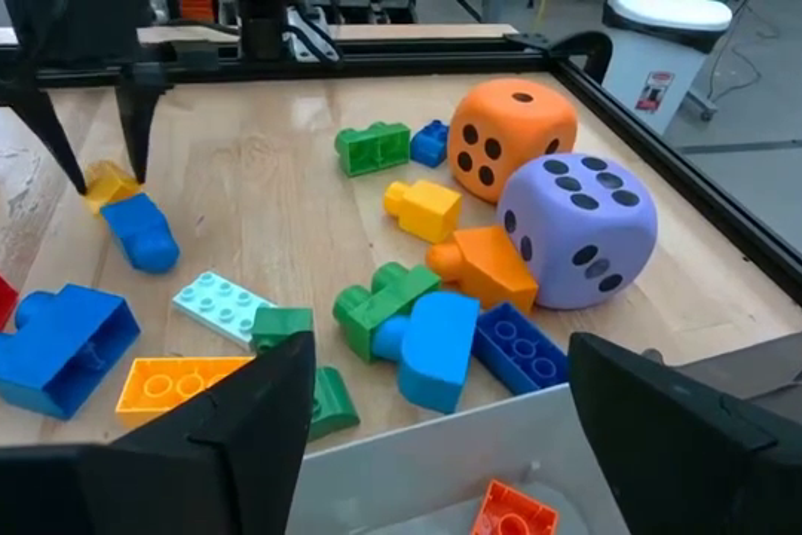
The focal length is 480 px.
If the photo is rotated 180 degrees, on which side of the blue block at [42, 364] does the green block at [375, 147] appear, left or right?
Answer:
left
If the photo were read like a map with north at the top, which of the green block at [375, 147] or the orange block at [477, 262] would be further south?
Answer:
the orange block
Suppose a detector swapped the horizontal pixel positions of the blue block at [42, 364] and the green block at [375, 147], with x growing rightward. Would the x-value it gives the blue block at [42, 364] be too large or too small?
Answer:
too large
